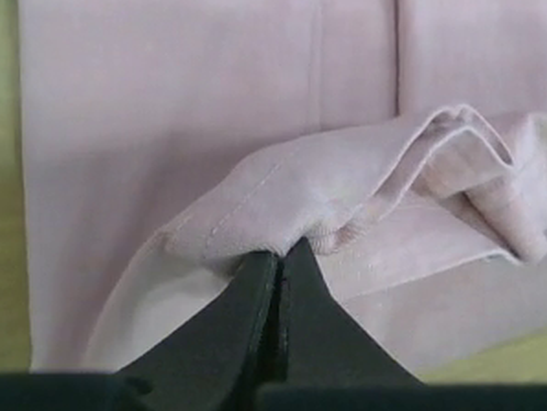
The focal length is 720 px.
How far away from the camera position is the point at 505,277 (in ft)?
0.87

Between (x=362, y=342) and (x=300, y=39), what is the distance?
0.20 metres

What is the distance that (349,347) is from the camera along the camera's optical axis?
89 millimetres

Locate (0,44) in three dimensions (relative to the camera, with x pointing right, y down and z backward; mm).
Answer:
(-90, -53, -240)

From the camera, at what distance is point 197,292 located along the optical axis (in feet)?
0.56

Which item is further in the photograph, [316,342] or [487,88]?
[487,88]

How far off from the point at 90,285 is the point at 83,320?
0.01m

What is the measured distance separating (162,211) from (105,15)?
2.77 inches

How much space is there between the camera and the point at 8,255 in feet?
0.81

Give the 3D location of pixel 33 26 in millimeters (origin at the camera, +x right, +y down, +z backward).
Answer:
(-79, -59, -238)

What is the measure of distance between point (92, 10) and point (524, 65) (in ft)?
0.66

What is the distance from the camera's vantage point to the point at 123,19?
0.806ft

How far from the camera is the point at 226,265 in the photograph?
14.6 centimetres

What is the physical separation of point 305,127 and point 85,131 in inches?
3.35

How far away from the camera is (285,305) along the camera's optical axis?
0.11 m

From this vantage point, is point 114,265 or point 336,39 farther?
point 336,39

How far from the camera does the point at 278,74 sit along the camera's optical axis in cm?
27.4

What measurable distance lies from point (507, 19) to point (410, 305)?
14.8 cm

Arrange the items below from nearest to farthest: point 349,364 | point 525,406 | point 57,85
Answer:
1. point 525,406
2. point 349,364
3. point 57,85

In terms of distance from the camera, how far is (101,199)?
0.25 meters

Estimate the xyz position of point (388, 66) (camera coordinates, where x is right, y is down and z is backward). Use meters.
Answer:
(0.050, -0.060, -0.307)

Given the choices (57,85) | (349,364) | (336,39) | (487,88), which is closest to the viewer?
(349,364)

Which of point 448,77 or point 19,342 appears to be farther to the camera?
point 448,77
